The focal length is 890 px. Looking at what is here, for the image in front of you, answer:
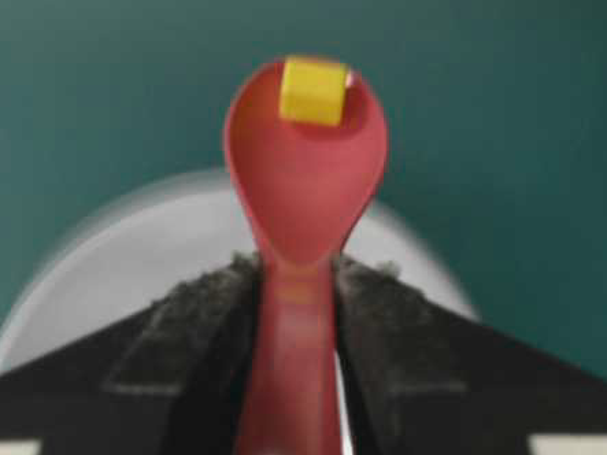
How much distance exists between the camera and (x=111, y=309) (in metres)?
0.287

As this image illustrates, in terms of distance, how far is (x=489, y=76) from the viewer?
15.56 inches

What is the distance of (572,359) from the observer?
0.339 metres

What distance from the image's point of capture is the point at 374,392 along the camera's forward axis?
0.346 ft

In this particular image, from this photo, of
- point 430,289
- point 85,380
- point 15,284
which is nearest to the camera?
point 85,380

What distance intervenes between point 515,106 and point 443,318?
292 mm

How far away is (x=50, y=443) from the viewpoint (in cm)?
7.9

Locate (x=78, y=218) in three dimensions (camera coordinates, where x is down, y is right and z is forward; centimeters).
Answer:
(-0.3, -8.8, 35.0)

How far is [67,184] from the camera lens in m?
0.356

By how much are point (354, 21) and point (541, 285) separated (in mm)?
145

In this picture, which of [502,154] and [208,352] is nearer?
[208,352]

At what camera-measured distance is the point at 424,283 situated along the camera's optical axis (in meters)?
0.280

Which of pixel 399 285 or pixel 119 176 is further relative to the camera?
pixel 119 176

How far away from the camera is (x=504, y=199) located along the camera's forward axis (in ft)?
1.209

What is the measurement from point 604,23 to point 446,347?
0.350 metres

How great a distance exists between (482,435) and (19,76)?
33.7 centimetres

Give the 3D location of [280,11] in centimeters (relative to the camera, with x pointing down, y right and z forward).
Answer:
(-9.7, -1.0, 40.2)
